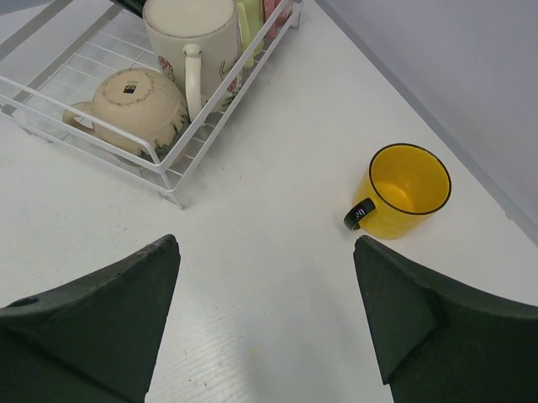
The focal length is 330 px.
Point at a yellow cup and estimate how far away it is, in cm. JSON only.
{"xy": [406, 185], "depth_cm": 41.5}
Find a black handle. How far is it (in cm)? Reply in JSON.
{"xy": [366, 206], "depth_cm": 34.4}
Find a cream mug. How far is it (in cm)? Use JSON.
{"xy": [137, 100], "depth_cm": 31.7}
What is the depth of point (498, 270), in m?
0.40
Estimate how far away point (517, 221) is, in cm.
42.9
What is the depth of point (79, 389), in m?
0.07
